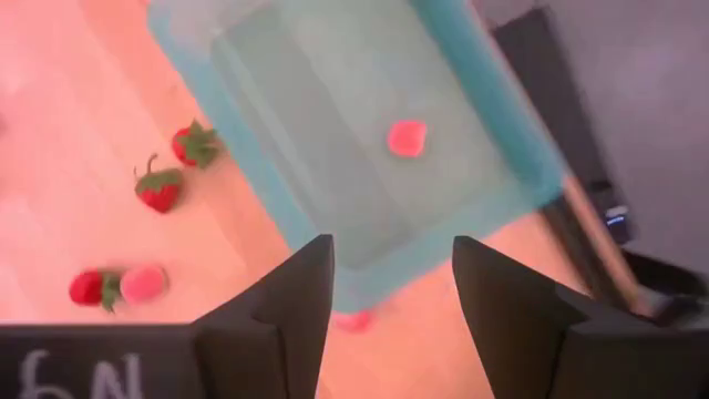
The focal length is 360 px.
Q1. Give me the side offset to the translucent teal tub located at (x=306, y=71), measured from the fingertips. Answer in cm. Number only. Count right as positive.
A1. -5.0

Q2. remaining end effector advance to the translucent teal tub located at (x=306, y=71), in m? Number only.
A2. 0.227

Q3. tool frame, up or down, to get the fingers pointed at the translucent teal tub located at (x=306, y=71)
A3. up

